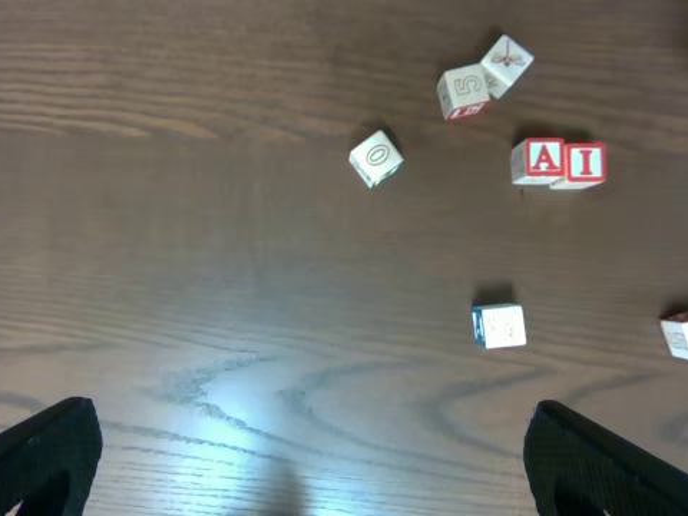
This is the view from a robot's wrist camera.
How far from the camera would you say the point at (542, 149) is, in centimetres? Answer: 36.8 cm
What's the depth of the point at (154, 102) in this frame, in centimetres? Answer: 39.2 cm
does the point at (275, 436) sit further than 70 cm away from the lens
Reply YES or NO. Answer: NO
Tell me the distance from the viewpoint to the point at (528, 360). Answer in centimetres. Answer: 39.2 cm
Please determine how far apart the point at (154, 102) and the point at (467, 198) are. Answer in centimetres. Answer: 28.0 cm
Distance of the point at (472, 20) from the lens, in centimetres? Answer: 40.2 cm
